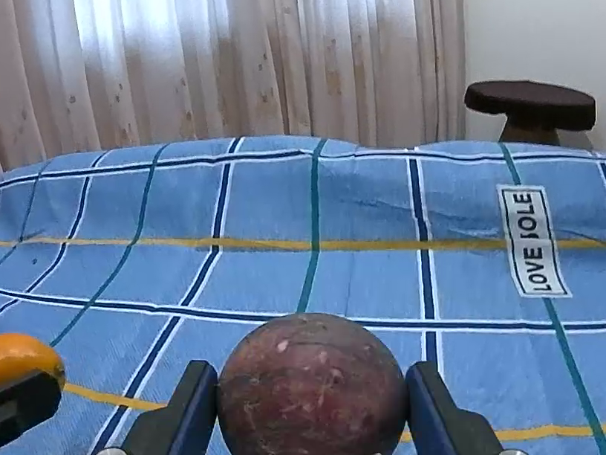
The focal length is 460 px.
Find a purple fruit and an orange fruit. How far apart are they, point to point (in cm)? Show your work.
Purple fruit: at (309, 393), depth ≈ 9.8 cm
Orange fruit: at (7, 357), depth ≈ 13.9 cm
Difference in the image plane ≈ 11.1 cm
Depth difference = 13.9 − 9.8 = 4.1 cm
Total distance = √(difference in the image plane² + depth difference²) = √(11.1² + 4.1²) = 11.8 cm
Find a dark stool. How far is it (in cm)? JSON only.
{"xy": [535, 108], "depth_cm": 164.4}
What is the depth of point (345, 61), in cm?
164.9
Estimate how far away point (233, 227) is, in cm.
35.1
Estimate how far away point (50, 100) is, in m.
0.968
